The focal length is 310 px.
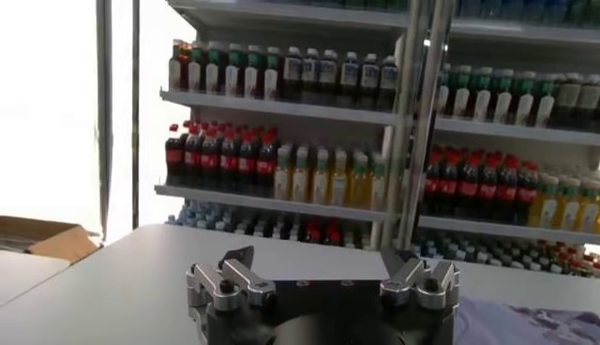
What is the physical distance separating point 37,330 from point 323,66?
103.5 centimetres

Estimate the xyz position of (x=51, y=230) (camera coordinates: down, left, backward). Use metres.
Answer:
(0.332, 1.570, -1.930)

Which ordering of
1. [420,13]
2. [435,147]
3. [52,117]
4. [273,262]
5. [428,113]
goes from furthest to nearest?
[52,117], [435,147], [420,13], [428,113], [273,262]

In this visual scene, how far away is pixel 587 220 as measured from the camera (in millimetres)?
1115

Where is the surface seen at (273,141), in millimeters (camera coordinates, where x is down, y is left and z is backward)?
(-142, 104, -1208)

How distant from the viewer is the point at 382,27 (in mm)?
1140

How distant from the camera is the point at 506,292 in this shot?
52.3 centimetres

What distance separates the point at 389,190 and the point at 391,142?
0.405 metres

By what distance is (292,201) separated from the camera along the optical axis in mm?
1179

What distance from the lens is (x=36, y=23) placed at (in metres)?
1.771

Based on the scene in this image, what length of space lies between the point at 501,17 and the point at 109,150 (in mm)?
2078

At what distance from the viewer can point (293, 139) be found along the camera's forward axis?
57.66 inches

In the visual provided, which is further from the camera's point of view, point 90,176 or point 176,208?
point 90,176

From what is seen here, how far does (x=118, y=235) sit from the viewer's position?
6.624 feet

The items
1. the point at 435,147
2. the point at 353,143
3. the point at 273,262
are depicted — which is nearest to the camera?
the point at 273,262

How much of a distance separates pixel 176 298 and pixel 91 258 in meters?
0.189

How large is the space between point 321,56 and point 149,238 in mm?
908

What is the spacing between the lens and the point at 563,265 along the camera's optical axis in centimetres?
116.1

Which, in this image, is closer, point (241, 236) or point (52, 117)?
point (241, 236)

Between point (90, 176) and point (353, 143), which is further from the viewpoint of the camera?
point (90, 176)

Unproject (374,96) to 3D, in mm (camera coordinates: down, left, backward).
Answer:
(-301, -276, -1144)

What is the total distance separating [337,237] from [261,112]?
68.5 centimetres

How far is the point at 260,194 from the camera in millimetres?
1190
